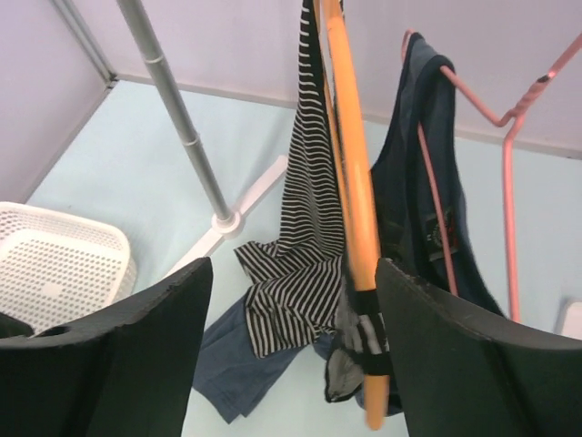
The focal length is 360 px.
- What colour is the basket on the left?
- The basket is white or cream.
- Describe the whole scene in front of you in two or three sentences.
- Several pieces of dark fabric, some of them striped, hang from or lie beneath what looks like a rack with coloured bars over a pale floor. A grey pole stands on a white base to the left, near a basket with a perforated pattern. Two dark gripper fingers reach in from the bottom of the view.
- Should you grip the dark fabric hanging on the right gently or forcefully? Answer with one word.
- Gently
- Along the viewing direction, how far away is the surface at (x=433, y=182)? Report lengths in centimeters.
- 28.3 centimeters.
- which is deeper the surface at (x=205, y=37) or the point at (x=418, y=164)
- The surface at (x=205, y=37).
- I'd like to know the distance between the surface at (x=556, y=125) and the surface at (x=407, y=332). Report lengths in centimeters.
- 78.7 centimeters.
